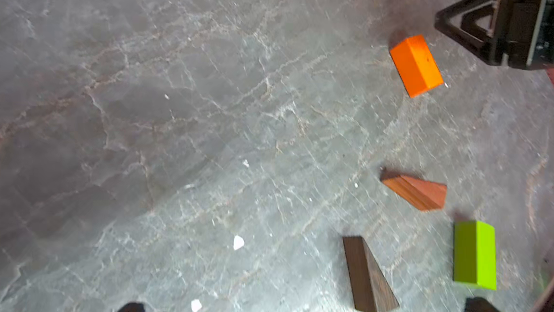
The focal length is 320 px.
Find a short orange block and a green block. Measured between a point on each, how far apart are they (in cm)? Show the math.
Short orange block: at (412, 59), depth ≈ 37.2 cm
Green block: at (473, 234), depth ≈ 34.3 cm
Gap across the image ≈ 18.7 cm
Depth gap = 37.2 - 34.3 = 2.9 cm
Total distance = √(gap across the image² + depth gap²) = √(18.7² + 2.9²) = 18.9 cm
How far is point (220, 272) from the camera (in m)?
0.242
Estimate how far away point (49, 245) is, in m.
0.201
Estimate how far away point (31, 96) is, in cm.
21.7
